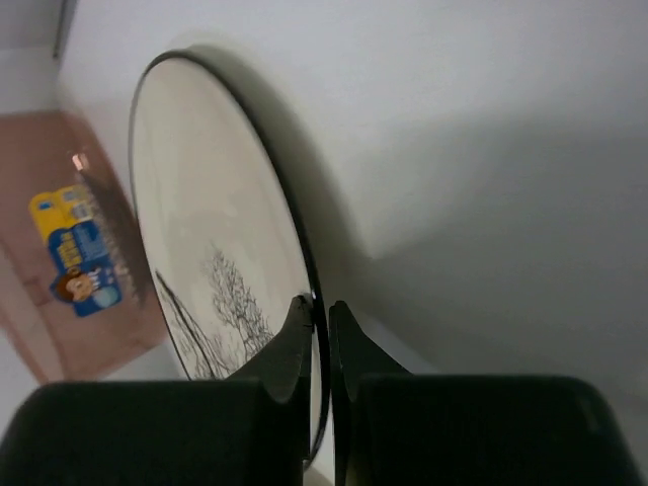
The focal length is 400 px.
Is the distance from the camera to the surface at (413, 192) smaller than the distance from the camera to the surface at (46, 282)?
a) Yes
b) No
a)
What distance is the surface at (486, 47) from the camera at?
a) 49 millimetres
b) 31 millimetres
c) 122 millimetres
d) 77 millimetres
d)
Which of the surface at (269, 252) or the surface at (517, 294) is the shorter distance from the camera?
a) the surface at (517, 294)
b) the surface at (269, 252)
a)
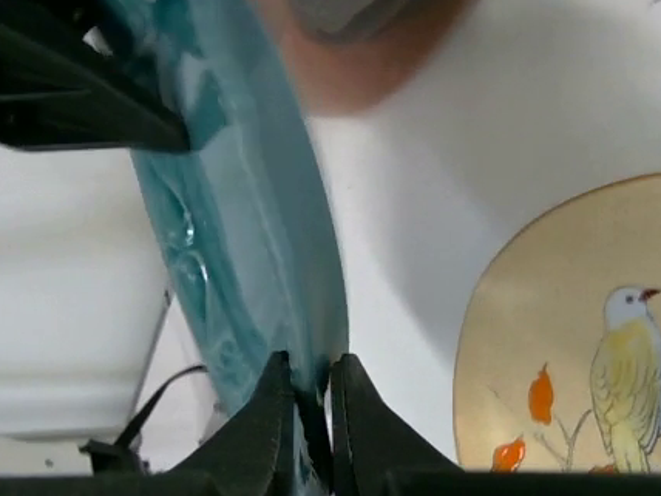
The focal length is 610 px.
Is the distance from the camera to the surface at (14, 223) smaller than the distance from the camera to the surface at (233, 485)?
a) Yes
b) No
b)
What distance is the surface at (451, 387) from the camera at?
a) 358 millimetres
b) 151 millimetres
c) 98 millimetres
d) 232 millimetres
a)
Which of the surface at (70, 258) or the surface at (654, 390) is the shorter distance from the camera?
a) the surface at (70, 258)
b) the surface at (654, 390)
b)
